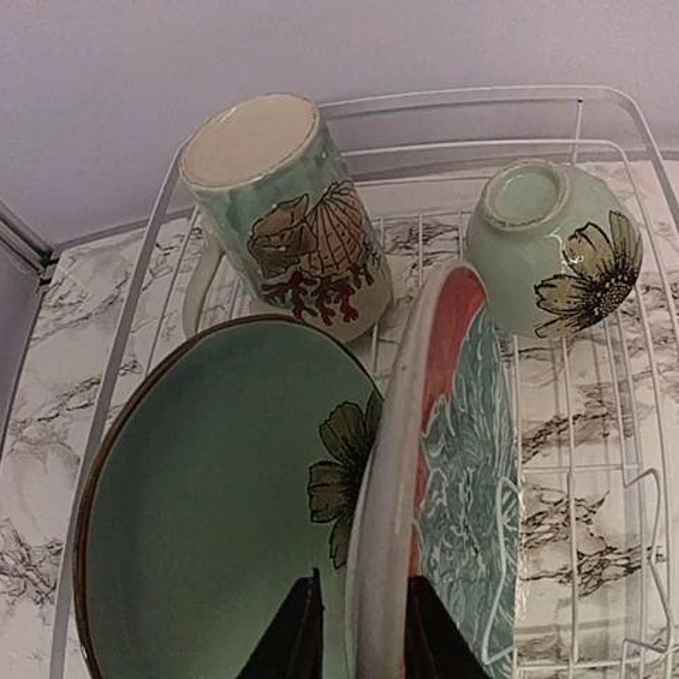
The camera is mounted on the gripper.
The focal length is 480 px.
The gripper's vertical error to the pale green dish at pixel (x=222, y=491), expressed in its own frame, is 29 mm down.
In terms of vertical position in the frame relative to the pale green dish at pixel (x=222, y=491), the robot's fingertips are further down.
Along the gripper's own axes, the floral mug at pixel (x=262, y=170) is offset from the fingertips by 43 mm to the left, 76 mm up and 148 mm forward.
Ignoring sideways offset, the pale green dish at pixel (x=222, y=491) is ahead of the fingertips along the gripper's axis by 66 mm.
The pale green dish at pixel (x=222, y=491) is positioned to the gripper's left.
